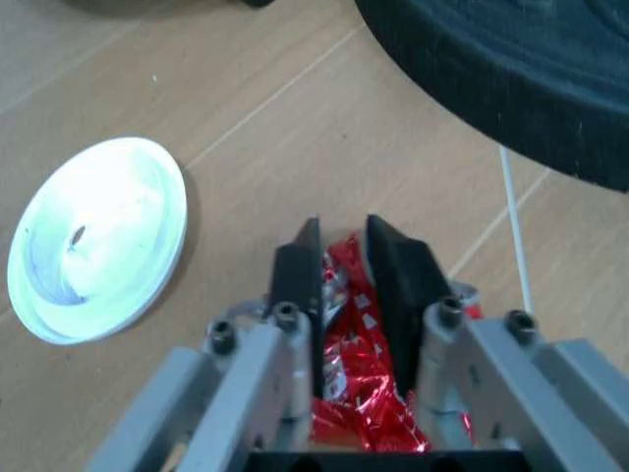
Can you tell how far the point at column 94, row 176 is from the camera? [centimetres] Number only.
18.9
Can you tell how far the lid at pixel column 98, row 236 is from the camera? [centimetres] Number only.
18.3
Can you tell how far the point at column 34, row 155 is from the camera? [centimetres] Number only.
21.3
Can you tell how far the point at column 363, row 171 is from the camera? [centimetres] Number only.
17.9
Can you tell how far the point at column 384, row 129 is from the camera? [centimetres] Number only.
18.7
